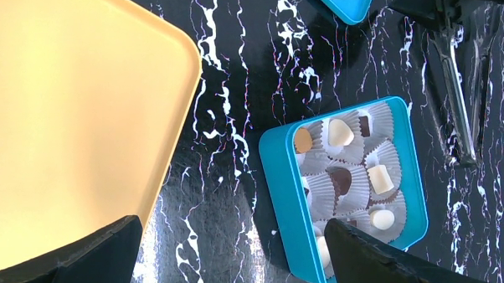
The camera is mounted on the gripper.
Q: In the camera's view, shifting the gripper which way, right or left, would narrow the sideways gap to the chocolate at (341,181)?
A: Right
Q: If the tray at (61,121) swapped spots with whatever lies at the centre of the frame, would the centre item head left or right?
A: Left
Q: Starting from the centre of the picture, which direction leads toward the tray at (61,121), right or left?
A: Left
